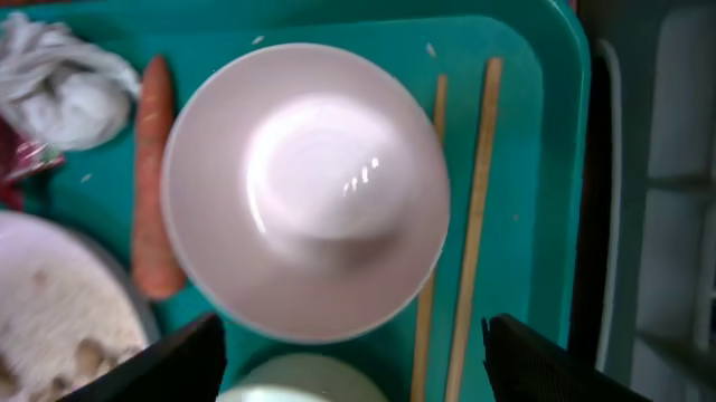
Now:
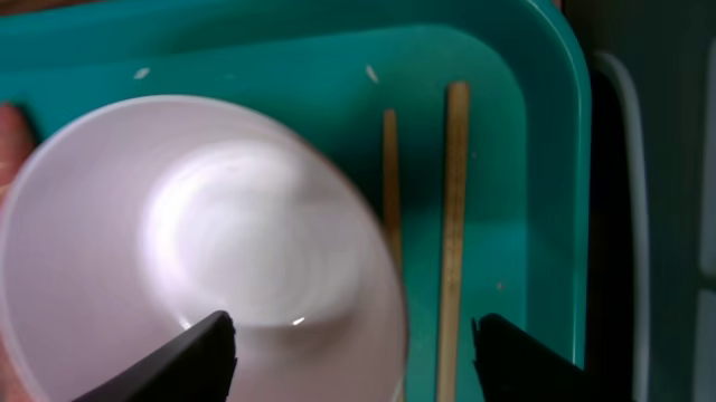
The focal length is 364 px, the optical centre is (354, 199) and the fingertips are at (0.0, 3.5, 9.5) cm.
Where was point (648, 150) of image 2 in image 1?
[623, 103]
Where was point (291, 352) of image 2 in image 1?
[342, 261]
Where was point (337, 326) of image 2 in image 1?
[383, 243]
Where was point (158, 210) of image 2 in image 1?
[257, 142]
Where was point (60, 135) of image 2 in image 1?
[216, 75]
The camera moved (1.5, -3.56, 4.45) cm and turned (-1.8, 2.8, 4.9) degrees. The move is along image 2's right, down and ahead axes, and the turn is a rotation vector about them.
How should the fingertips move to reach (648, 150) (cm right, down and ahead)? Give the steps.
Match in image 1: (623, 103)
Lens distortion: small
Corrected for the turn = (623, 103) rotated by (1.8, -2.8, -4.9) degrees = (590, 73)
Shift in y = 73 - 150 = -77 px
Pixels from centre = 73 - 199 = -126 px
Depth = (focal length * move down - pixels from centre * move ahead) / shift = (364 * (-3.56) - (-126) * 4.45) / (-77) = (-1295.84 - (-560.7)) / (-77) = -735.14 / (-77) = 9.5 cm
Right of the camera = (x - centre x) * depth / focal length = (648 - 354) * 9.5 / 364 = 7.7 cm
Down from the camera = (y - centre y) * depth / focal length = (150 - 199) * 9.5 / 364 = -1.3 cm
Offset = (right, down, depth) - fingertips = (7.7, -1.3, 9.5) - (0.0, 3.5, 9.5) = (7.7, -4.8, 0.0) cm
Between the fingers? no
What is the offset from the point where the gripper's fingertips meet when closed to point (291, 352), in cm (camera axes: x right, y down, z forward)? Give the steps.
Match in image 1: (342, 261)
Lens distortion: small
Corrected for the turn = (342, 261) rotated by (1.8, -2.8, -4.9) degrees = (329, 251)
Shift in y = 251 - 352 = -101 px
Pixels from centre = 251 - 199 = 52 px
Depth = (focal length * move down - pixels from centre * move ahead) / shift = (364 * (-3.56) - 52 * 4.45) / (-101) = (-1295.84 - 231.4) / (-101) = -1527.24 / (-101) = 15.1 cm
Right of the camera = (x - centre x) * depth / focal length = (291 - 354) * 15.1 / 364 = -2.6 cm
Down from the camera = (y - centre y) * depth / focal length = (352 - 199) * 15.1 / 364 = 6.3 cm
Offset = (right, down, depth) - fingertips = (-2.6, 6.3, 15.1) - (0.0, 3.5, 9.5) = (-2.6, 2.8, 5.6) cm
Between the fingers? no
